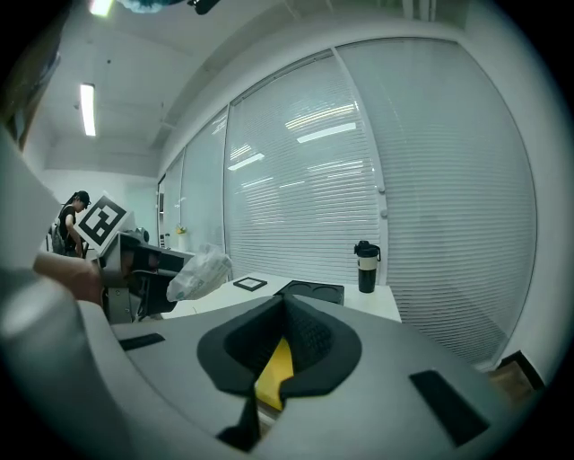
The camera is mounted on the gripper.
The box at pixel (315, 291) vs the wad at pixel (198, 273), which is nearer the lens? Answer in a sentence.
In this photo, of the box at pixel (315, 291) and the wad at pixel (198, 273), the one closer to the camera is the wad.
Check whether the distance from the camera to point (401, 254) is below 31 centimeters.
No.
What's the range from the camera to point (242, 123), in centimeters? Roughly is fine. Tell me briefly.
Looking through the camera, point (242, 123) is about 95 centimeters away.
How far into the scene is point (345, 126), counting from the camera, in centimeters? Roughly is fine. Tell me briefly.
From the lens, point (345, 126) is about 57 centimeters away.
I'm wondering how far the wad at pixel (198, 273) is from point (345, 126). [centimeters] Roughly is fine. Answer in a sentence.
Measured point to point, point (345, 126) and the wad at pixel (198, 273) are 83 centimeters apart.
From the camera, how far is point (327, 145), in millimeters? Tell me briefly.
In camera coordinates, point (327, 145) has a depth of 627 millimeters.
